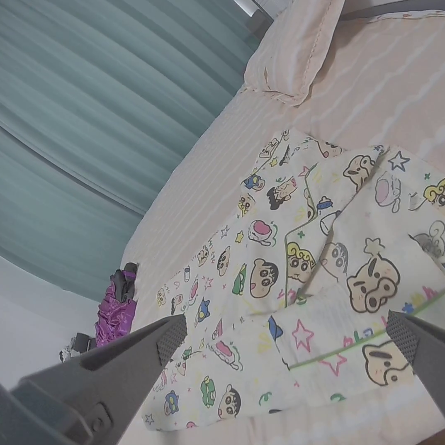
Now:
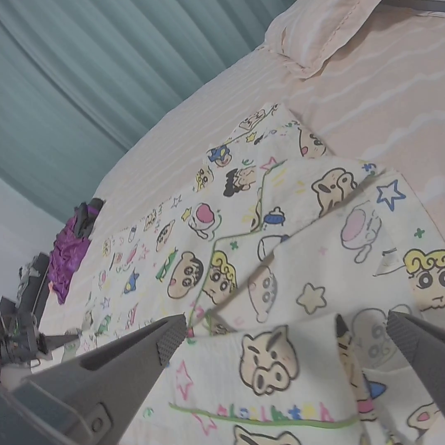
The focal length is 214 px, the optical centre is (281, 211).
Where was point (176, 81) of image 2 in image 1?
[172, 142]
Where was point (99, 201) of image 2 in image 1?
[132, 265]
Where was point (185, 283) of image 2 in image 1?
[264, 283]
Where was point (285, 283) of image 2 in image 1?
[351, 243]
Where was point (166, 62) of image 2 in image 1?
[159, 125]
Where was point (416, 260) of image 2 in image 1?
[432, 192]
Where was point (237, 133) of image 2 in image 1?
[260, 163]
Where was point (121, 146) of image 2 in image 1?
[134, 212]
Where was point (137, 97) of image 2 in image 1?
[140, 164]
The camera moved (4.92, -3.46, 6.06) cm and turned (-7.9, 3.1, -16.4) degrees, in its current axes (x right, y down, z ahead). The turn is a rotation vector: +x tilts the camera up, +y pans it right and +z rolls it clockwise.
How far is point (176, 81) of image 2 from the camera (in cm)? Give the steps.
In image 1: (172, 142)
Lens distortion: too large to triangulate
Depth ≈ 126.4 cm
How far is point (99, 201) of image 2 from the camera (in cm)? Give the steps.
In image 1: (132, 265)
Lens distortion: too large to triangulate
Depth ≈ 79.1 cm
